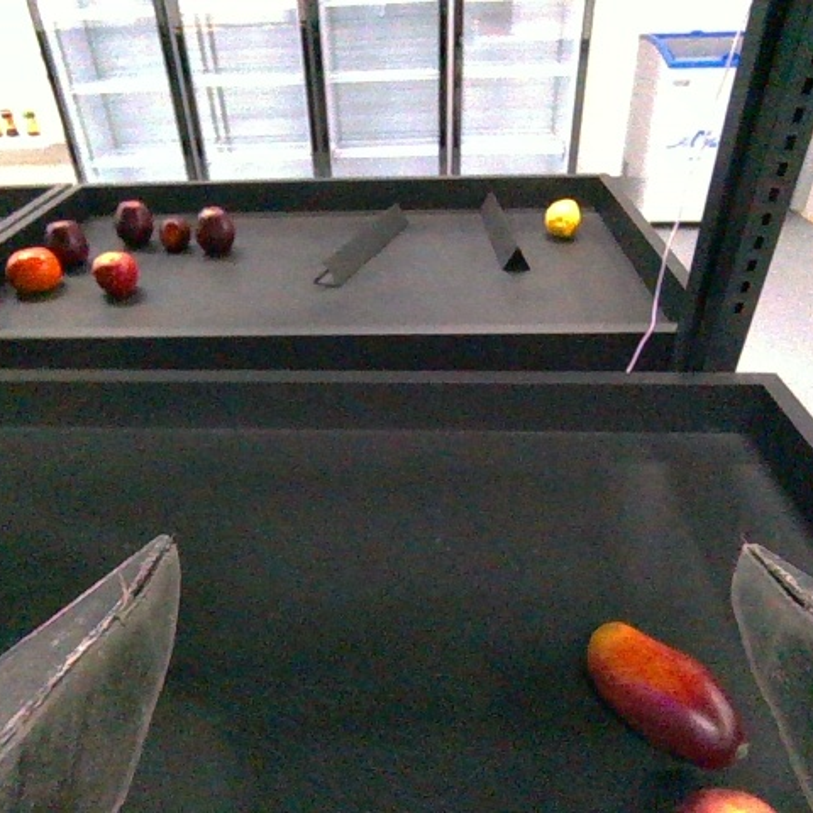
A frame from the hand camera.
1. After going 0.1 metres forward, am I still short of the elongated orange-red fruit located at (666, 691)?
yes
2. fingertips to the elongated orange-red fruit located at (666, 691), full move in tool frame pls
right 179 millimetres, down 336 millimetres and forward 236 millimetres
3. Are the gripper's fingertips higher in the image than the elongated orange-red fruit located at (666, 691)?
yes
